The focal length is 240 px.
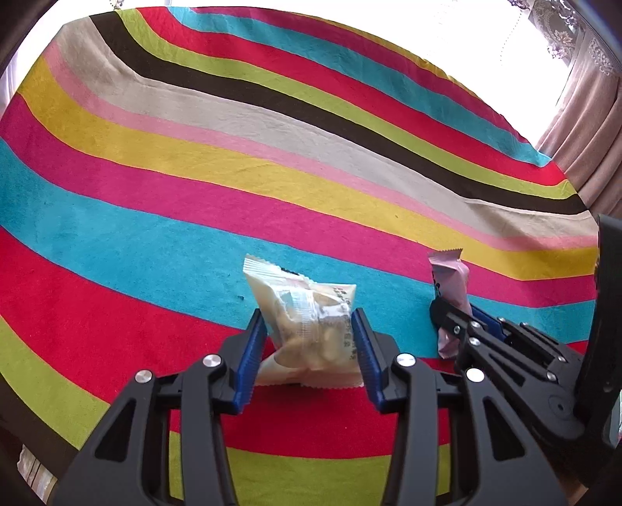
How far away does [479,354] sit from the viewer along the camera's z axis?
0.278 feet

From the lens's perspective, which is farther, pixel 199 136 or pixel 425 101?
pixel 425 101

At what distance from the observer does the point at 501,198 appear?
0.988 ft

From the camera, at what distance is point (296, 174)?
215 millimetres

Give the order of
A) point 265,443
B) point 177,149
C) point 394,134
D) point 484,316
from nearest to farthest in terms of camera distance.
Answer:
point 265,443 < point 484,316 < point 177,149 < point 394,134

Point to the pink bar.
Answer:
[451,276]

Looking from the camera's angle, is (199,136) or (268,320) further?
(199,136)

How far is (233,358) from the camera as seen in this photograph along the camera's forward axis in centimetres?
7.8

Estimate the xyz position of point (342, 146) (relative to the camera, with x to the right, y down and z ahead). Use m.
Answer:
(0.038, -0.129, 0.258)

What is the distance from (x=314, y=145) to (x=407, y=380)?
24.1 centimetres

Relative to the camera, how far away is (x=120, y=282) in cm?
11.9

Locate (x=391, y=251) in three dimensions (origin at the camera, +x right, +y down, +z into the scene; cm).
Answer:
(7.0, -0.5, 19.7)

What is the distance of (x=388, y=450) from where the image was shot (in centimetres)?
10.6

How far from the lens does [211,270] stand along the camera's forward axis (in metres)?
0.144

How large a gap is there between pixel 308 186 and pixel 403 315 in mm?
136

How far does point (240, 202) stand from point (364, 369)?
0.489ft

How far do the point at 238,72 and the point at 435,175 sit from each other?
0.315 m

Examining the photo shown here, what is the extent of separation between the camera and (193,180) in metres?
0.177
